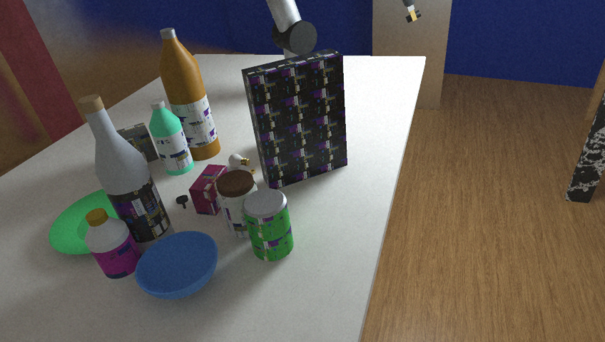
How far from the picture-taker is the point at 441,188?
83.18 inches

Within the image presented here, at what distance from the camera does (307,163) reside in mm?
815

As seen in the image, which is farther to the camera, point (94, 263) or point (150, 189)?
point (94, 263)

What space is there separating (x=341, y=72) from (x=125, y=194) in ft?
1.47

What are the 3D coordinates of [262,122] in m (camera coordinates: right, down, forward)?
(-0.077, -0.094, 0.720)

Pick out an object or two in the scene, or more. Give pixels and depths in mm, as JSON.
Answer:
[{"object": "jar", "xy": [233, 199], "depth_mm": 647}, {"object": "box", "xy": [298, 116], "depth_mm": 745}, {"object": "bulb", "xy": [237, 160], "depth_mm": 886}, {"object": "bottle", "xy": [125, 179], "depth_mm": 592}]

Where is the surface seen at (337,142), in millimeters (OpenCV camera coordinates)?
(77, -63, 817)

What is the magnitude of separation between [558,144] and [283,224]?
2.38 metres

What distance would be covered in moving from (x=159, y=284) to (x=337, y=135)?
17.76 inches

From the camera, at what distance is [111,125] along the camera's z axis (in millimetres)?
574

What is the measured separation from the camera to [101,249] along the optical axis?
0.60 metres

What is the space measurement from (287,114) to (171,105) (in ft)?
1.02

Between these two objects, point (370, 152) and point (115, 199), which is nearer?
point (115, 199)

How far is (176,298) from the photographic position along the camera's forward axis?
0.57 meters

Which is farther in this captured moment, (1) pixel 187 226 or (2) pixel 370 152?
(2) pixel 370 152

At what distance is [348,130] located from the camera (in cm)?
99.5

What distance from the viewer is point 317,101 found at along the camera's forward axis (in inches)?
29.31

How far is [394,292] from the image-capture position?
1.59m
